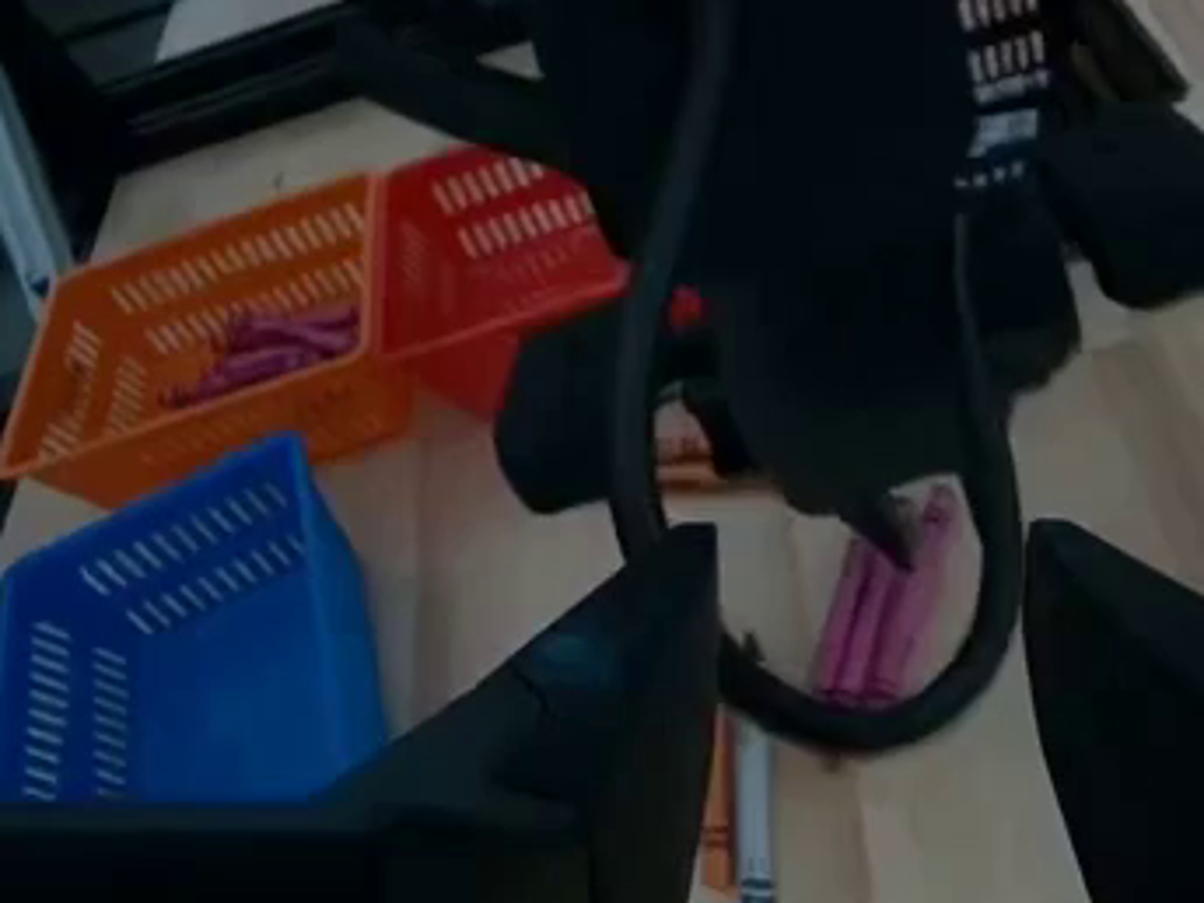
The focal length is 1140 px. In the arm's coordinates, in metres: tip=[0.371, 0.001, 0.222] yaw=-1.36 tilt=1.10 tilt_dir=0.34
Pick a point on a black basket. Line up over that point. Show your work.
Black basket: at (1062, 54)
Where the gripper would land: below the image
Offset right in the image ~ 0.066 m
Offset up in the image ~ 0.356 m
Image right, in the arm's axes = (cos(yaw), sin(yaw)) = (cos(-1.36), sin(-1.36)) = (0.209, -0.978)
Image up, in the arm's axes = (-sin(yaw), cos(yaw)) = (0.978, 0.209)
Move = offset right * image right + offset up * image up = 0.066 * (0.209, -0.978) + 0.356 * (0.978, 0.209) = (0.362, 0.010) m
Target = tip + move = (0.371, 0.001) + (0.362, 0.010) = (0.733, 0.011) m
Distance to move = sqrt(0.362**2 + 0.010**2) = 0.362 m
Lined up before moving (within 0.02 m)? 0.362 >= 0.02, so no
